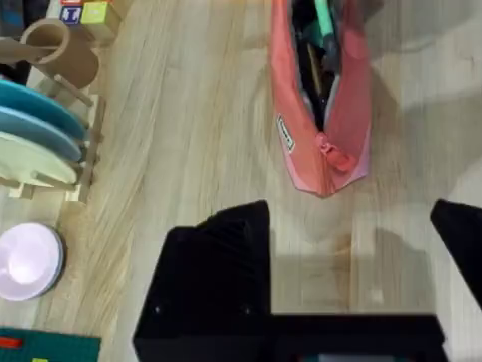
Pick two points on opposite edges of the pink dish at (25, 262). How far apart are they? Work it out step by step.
Actual span: about 7.9 cm
Opposite edges: (25, 223), (25, 300)
Apparent span = 300 - 223 = 77 px
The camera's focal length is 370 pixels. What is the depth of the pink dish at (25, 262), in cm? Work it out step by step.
Distance = focal length * actual span / apparent span = 370 * 7.9 / 77 = 38.0 cm
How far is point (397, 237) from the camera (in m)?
0.359
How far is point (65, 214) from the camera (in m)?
0.407
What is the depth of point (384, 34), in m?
0.417
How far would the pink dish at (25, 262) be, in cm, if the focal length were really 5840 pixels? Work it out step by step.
Distance = focal length * actual span / apparent span = 5840 * 7.9 / 77 = 599.2 cm
